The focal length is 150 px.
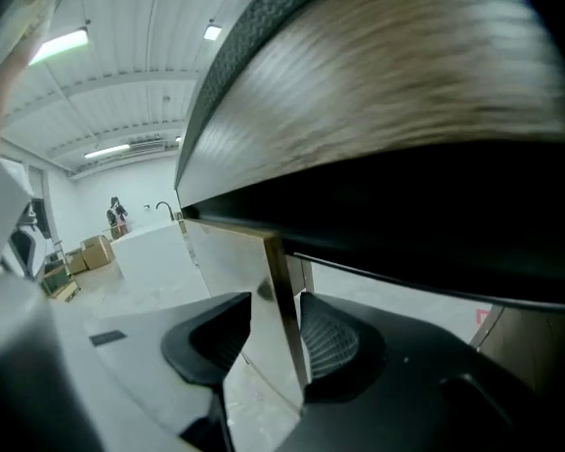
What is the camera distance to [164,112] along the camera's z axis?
7.647 feet

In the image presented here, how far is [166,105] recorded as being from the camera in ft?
7.034

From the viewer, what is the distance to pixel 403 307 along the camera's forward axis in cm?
60.6

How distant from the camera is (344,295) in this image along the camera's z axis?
80.7 centimetres

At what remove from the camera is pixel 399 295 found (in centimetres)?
68.7

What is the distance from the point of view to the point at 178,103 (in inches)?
88.64

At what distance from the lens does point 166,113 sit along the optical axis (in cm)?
239.7
